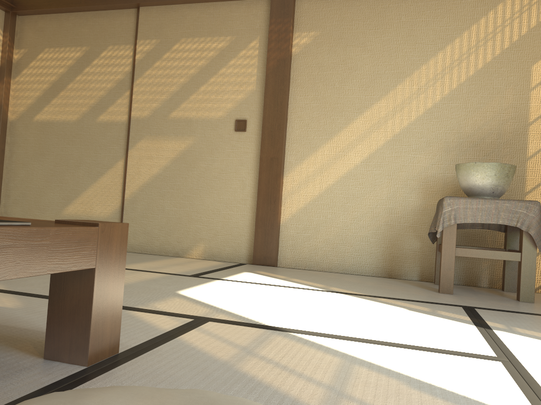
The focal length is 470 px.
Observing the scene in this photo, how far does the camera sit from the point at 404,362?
1350mm

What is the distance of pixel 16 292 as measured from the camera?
197cm

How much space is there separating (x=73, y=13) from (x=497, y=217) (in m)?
4.14

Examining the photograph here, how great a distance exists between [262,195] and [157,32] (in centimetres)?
181

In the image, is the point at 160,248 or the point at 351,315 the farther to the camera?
the point at 160,248

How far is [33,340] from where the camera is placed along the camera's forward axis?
1313 mm

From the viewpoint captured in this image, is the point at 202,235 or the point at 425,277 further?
the point at 202,235

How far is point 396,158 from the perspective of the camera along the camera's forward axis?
3.58 m

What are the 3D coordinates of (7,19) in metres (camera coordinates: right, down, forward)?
(-2.57, -1.79, 4.58)

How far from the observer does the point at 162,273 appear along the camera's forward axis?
288 cm

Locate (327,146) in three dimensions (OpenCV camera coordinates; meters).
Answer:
(0.46, -0.45, 3.73)

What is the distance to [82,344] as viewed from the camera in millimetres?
1138

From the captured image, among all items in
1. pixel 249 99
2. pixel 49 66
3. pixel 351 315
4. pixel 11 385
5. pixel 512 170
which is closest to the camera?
pixel 11 385

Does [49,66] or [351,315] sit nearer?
[351,315]

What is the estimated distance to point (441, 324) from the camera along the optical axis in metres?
1.92

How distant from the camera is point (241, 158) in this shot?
12.9 ft

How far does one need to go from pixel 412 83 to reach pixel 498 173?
1.07 m

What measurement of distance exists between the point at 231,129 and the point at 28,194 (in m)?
2.17

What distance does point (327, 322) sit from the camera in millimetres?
1811

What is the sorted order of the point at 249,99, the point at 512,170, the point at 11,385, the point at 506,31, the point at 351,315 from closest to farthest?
the point at 11,385 → the point at 351,315 → the point at 512,170 → the point at 506,31 → the point at 249,99

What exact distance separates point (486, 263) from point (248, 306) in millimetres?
2126

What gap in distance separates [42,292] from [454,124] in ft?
9.60

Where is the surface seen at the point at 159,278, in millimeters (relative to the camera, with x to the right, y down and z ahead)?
(-633, 432, 2667)
